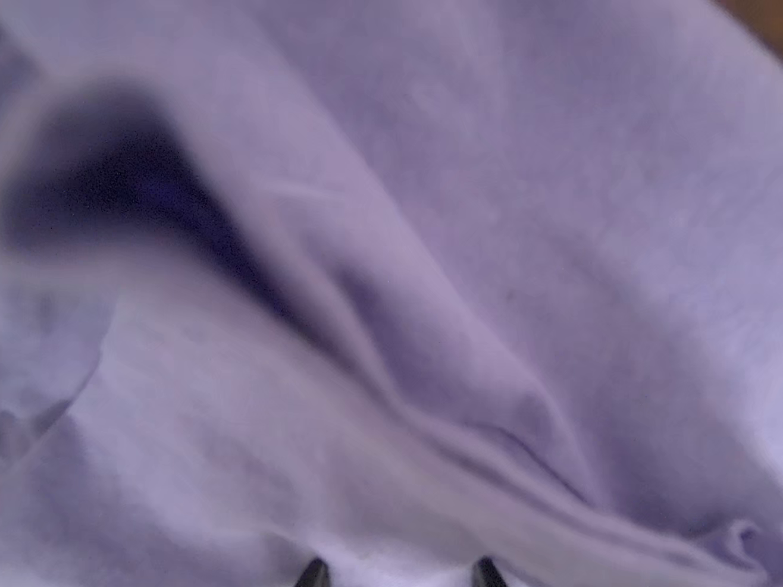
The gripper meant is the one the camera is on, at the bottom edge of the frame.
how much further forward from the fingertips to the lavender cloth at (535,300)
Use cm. 0.6
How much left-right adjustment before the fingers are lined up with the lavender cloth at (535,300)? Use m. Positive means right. +0.025
